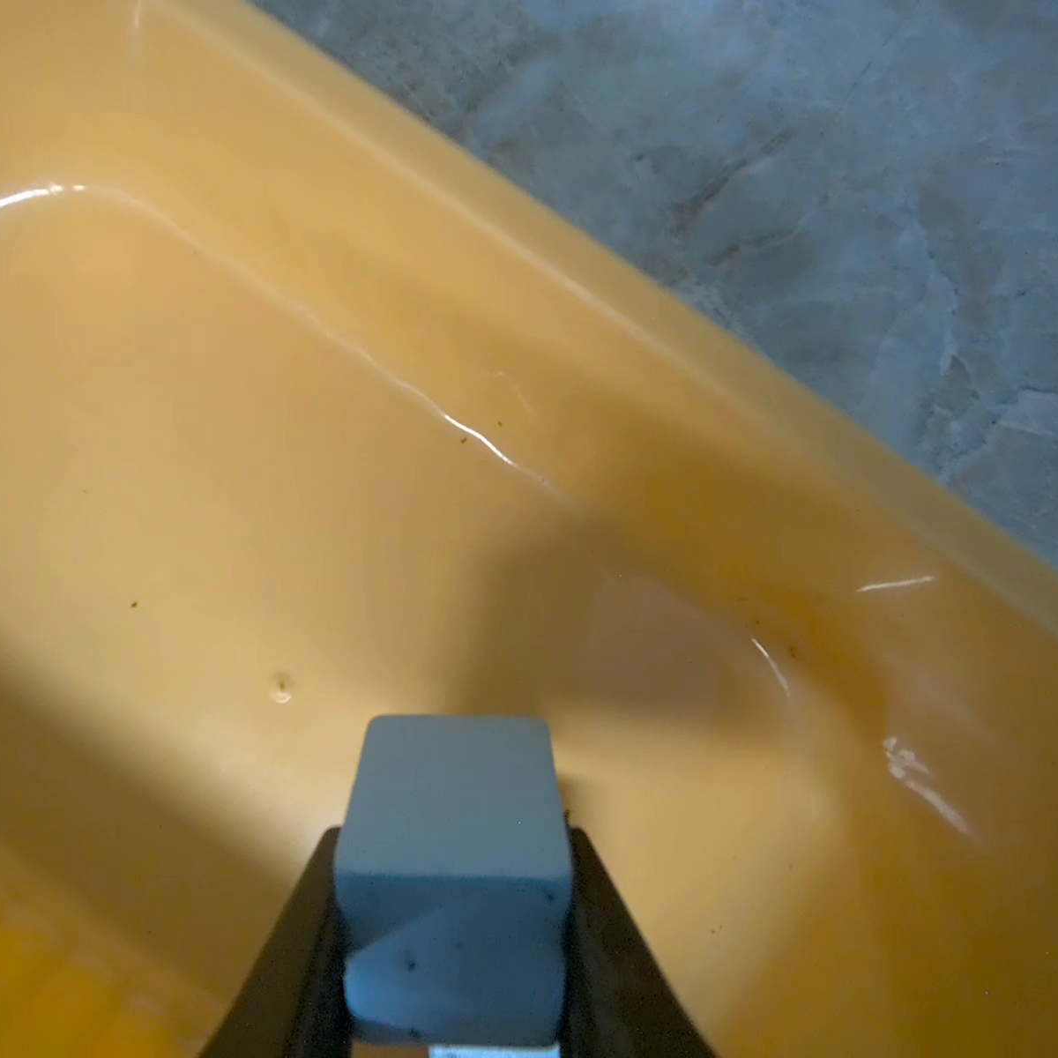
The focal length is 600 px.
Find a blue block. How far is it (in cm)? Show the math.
Position in the image: (451, 843)
Opposite edges: (335, 877), (570, 884)
Apparent span = √((570 − 335)² + (884 − 877)²) = 235 px
Actual span ≈ 2.8 cm
Depth = focal length × actual span ÷ apparent span = 600 × 2.8 ÷ 235 = 7.1 cm
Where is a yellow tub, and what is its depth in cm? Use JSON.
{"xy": [134, 431], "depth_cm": 12.8}
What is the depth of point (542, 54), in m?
0.129
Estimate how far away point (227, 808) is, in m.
0.129
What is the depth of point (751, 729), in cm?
12.3
